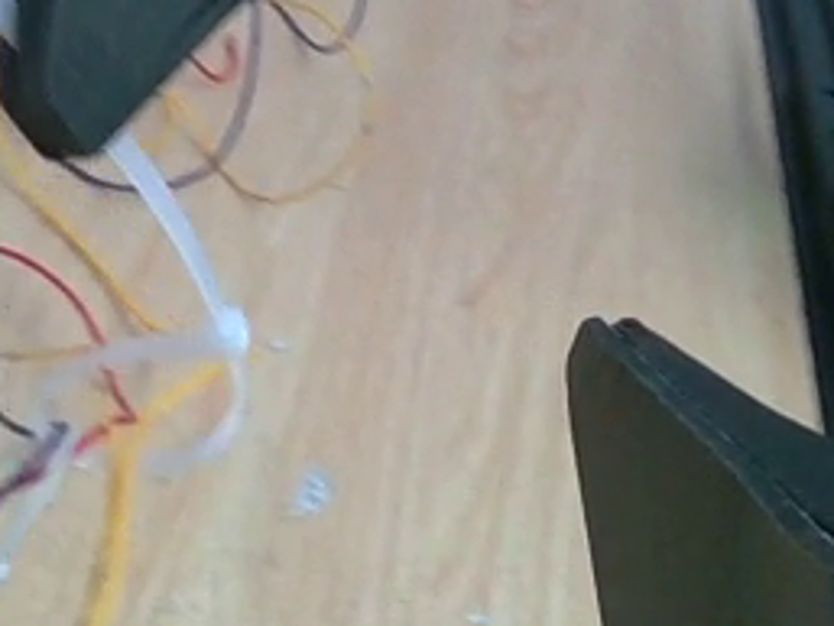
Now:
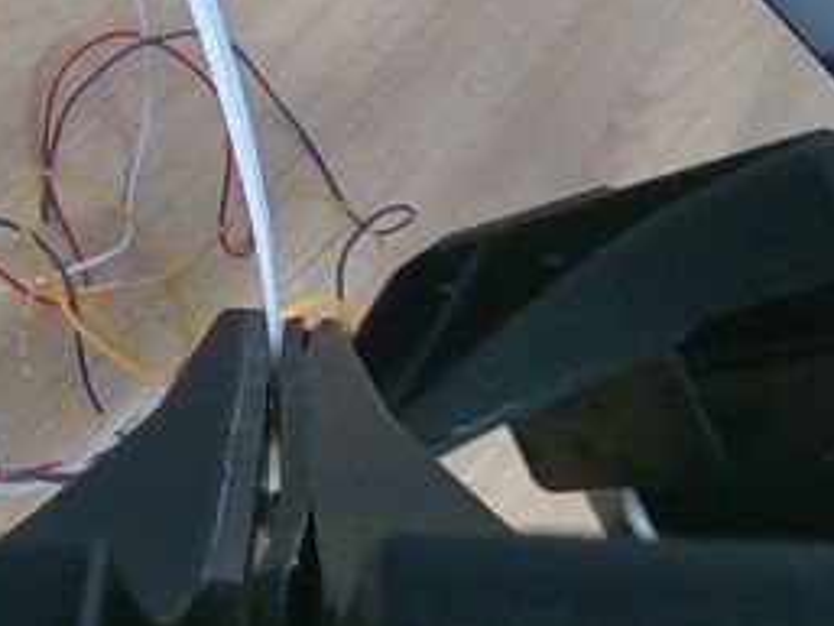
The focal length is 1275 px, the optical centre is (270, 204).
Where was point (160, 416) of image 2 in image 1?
on the gripper
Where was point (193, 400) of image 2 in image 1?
on the gripper
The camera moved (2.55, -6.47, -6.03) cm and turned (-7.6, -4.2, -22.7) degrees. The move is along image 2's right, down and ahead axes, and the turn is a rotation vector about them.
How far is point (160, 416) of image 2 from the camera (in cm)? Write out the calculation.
Match in image 1: it moves with the camera, so can't triangulate
Estimated depth ≈ 10.7 cm
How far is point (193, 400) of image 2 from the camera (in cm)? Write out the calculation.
Match in image 1: it moves with the camera, so can't triangulate
Estimated depth ≈ 11.1 cm
